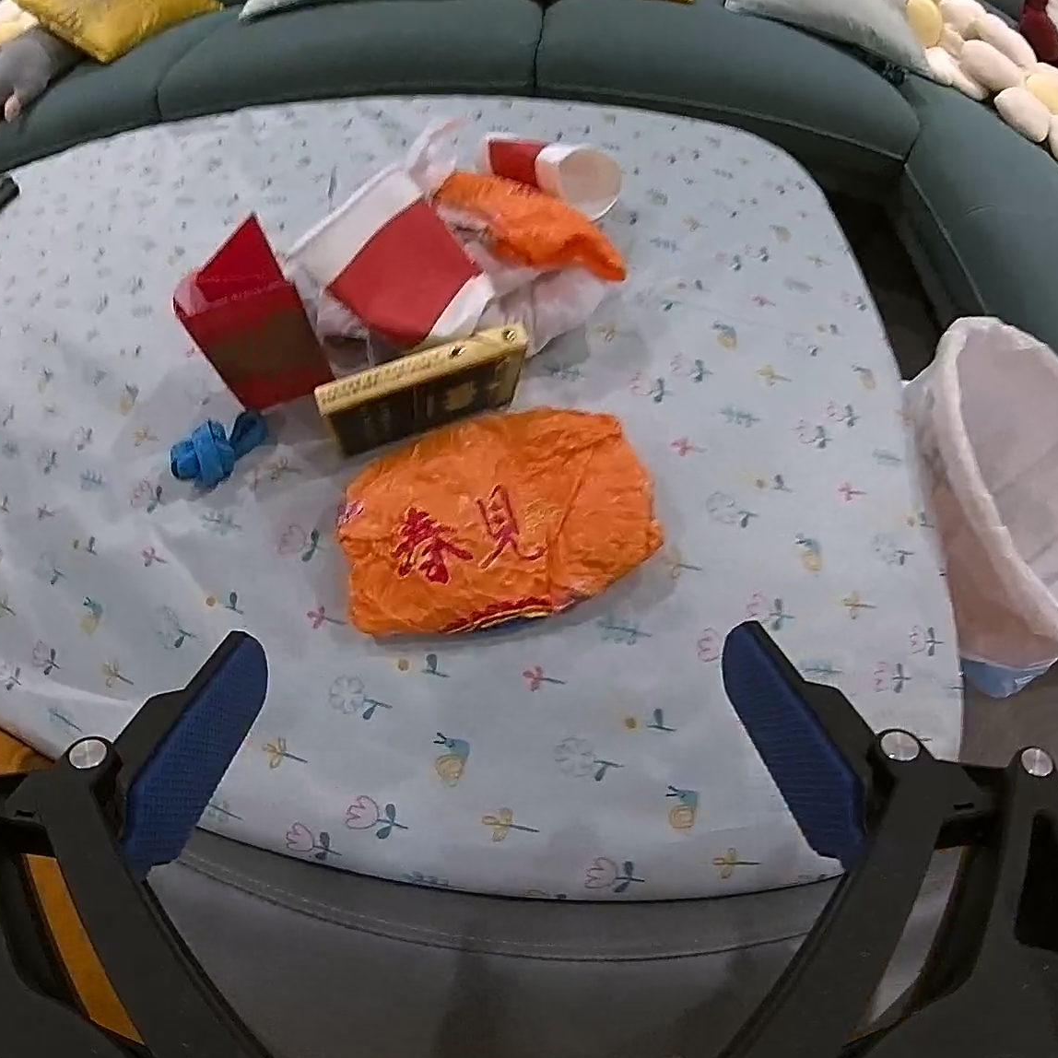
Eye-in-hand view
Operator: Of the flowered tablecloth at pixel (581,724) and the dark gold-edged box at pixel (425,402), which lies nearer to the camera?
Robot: Looks like the flowered tablecloth.
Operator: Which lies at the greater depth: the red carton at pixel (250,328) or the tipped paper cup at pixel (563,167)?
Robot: The farther one is the tipped paper cup.
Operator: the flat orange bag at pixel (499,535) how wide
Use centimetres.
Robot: Maybe 9.1cm.
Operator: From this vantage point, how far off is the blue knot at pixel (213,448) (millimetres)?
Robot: It's 249mm away.
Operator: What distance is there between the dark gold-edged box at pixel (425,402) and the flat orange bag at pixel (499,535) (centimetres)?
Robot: approx 6.9cm
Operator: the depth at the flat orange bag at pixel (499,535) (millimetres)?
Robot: Its depth is about 230mm.
